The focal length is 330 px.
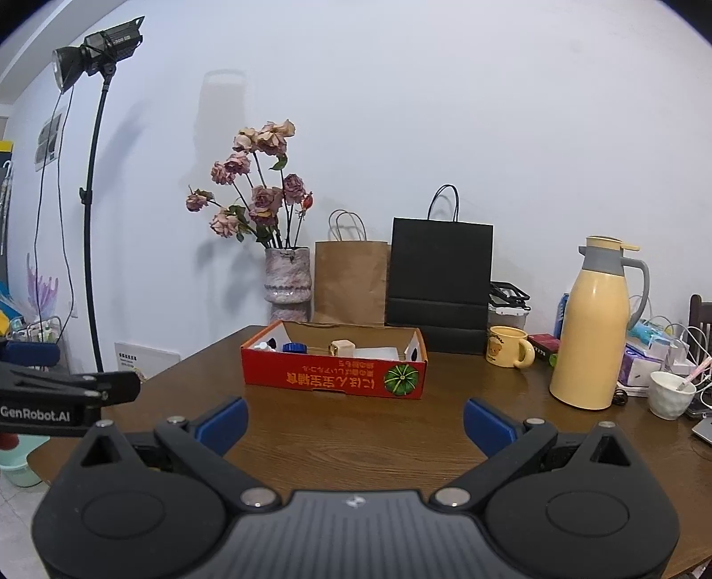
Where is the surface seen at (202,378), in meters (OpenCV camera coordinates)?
(-0.303, 0.111, 0.593)

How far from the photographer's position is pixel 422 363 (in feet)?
1.752

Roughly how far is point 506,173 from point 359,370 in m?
0.682

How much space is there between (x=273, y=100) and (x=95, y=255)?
102.8 cm

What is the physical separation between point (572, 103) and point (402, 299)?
2.710ft

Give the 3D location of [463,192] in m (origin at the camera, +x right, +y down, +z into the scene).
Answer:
(0.289, -0.353, 0.824)

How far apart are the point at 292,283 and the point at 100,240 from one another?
1.020 metres

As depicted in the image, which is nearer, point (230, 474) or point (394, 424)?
point (230, 474)

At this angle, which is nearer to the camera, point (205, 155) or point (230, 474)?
point (230, 474)

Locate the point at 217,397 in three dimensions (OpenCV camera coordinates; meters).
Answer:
(-0.239, 0.129, 0.521)

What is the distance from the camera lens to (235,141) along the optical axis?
68.9cm

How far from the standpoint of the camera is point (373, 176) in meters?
0.859

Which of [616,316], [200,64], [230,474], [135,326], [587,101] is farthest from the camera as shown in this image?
[135,326]

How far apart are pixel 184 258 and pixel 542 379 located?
3.728ft

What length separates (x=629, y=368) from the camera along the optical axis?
51.3 cm

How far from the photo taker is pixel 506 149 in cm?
76.7

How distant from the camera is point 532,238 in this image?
2.664 feet

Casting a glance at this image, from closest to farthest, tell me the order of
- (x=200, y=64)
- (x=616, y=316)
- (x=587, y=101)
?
(x=616, y=316) → (x=587, y=101) → (x=200, y=64)

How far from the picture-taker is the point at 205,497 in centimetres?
5.1

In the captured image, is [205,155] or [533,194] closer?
[533,194]

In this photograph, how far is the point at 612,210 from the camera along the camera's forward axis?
28.86 inches

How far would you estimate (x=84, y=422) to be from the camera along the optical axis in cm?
11.1

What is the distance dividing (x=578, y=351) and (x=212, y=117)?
123.5 cm
